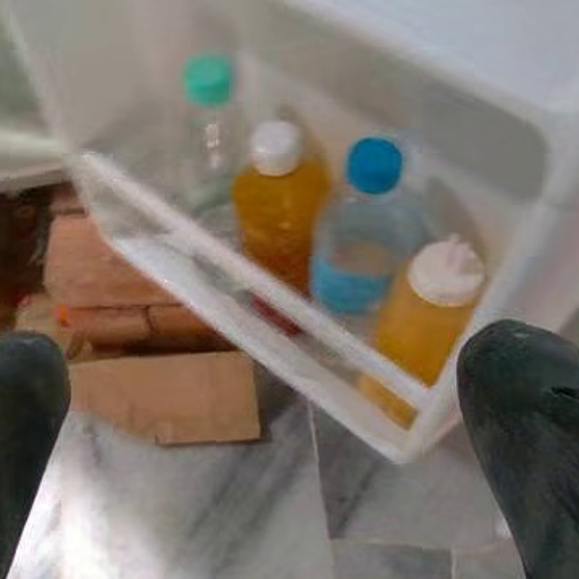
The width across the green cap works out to 31 mm.
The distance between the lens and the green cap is 395 mm.
